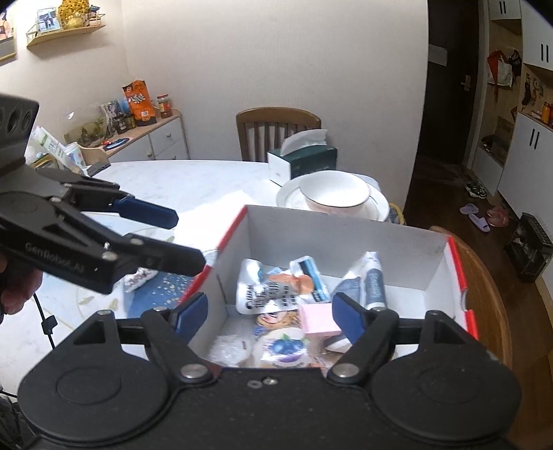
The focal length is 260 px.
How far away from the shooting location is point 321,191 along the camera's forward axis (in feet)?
1.445

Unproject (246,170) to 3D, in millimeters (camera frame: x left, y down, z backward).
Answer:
(66, -177, -673)

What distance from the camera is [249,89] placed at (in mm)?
1156

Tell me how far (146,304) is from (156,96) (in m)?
1.393

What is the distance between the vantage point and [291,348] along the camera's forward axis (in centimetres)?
24.2

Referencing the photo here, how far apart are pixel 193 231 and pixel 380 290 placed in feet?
1.171

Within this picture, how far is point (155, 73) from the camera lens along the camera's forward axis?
117.1cm

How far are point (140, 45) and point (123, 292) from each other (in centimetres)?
149.2

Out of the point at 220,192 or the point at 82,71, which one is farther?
the point at 82,71

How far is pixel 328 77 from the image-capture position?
1.029 m

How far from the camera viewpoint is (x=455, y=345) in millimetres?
58

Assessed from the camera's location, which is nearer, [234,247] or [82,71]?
[234,247]

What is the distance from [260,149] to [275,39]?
0.602 m

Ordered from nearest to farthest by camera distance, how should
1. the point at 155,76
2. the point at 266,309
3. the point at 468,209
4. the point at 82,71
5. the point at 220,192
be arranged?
the point at 266,309 → the point at 220,192 → the point at 82,71 → the point at 155,76 → the point at 468,209

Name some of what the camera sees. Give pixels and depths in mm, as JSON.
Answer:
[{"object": "green tissue box", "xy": [303, 161], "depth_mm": 545}, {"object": "chicken-print packet", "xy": [273, 287], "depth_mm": 307}, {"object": "bowl", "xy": [334, 194], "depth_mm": 436}, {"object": "pink block", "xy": [316, 318], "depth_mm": 262}, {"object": "wooden chair", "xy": [276, 131], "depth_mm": 1264}]

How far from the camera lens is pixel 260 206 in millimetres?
337

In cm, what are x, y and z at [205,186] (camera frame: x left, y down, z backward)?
(16.7, -12.8, -62.6)

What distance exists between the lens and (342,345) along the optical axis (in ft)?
0.793
